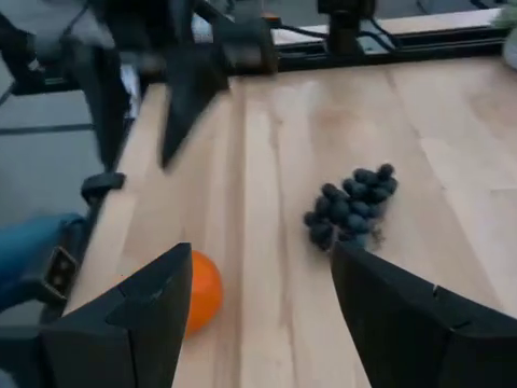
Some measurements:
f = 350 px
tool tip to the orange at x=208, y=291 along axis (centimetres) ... 15.4
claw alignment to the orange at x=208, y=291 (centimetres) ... left 2.7, then down 12.5
